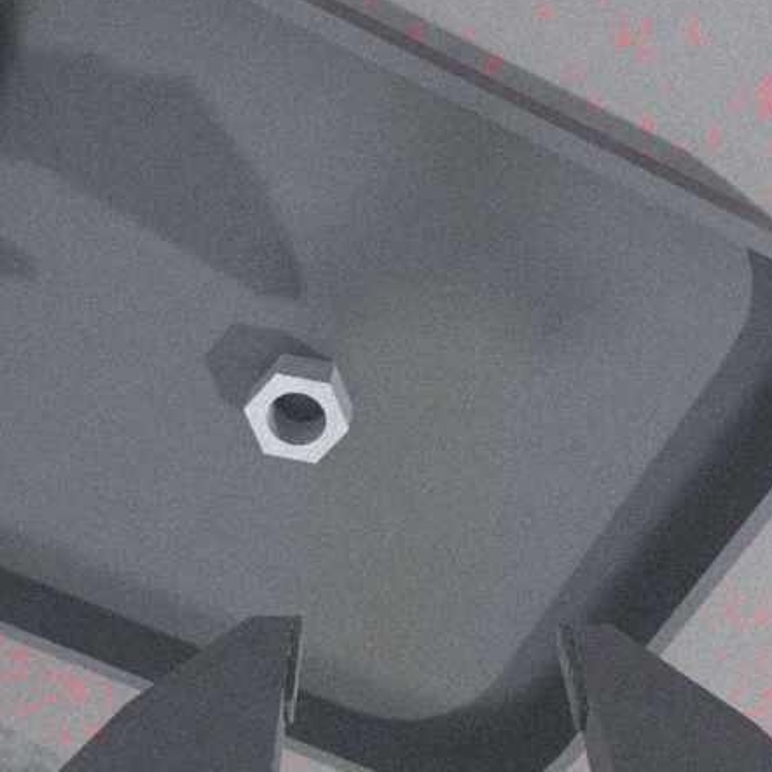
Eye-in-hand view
[request] how much further forward from the jaw tips to the nut
[reply] Approximately 5.5 cm.
[request] Please give the three-axis offset from the jaws to the tray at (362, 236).
[reply] The tray is 1.3 cm left, 5.1 cm up and 5.7 cm forward.
[request] The spot at (573, 20), left or right of the fingertips, and how much?
[reply] I'd say 2.6 cm right.
